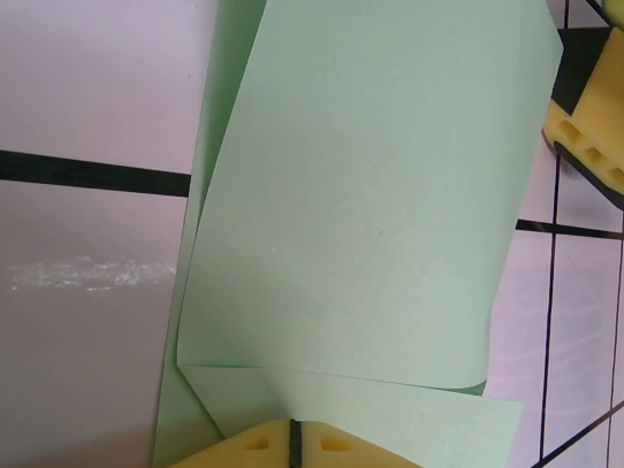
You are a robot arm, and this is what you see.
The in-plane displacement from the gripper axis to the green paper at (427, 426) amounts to 3.9 centimeters to the right and 2.5 centimeters down.
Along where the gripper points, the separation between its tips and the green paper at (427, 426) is 3.1 centimeters.
